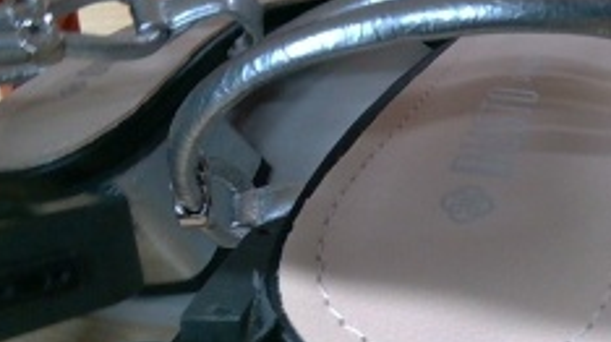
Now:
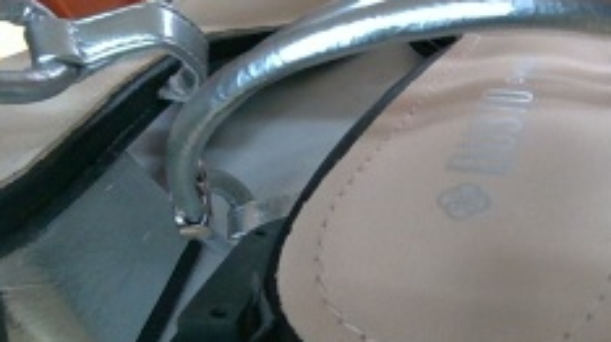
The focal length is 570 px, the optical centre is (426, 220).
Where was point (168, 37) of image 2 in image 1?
[233, 8]
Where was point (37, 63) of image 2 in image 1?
[140, 31]
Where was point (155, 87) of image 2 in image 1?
[225, 47]
